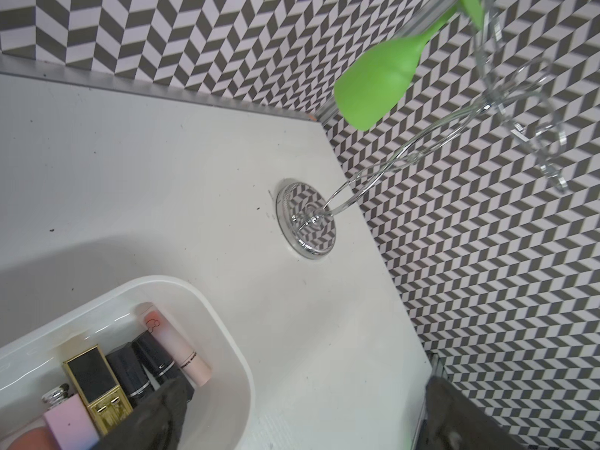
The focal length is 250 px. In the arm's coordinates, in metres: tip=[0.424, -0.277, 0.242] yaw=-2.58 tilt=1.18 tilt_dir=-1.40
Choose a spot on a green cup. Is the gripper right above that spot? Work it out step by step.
Green cup: pixel (375, 90)
Going straight down, the gripper lands at: (131, 399)
Gap right in the image ≈ 0.134 m
Gap up in the image ≈ 0.331 m
Image right, in the arm's axes = (cos(yaw), sin(yaw)) = (cos(-2.58), sin(-2.58)) = (-0.846, -0.533)
Image up, in the arm's axes = (-sin(yaw), cos(yaw)) = (0.533, -0.846)
Move = gap right · image right + gap up · image up = 0.134 · (-0.846, -0.533) + 0.331 · (0.533, -0.846) = (0.063, -0.351) m
New position = tip + move = (0.424, -0.277) + (0.063, -0.351) = (0.487, -0.628) m
Length of the move = √(0.063² + (-0.351)²) = 0.357 m
Lined up (within 0.02 m)? 0.357 ≥ 0.02, so no
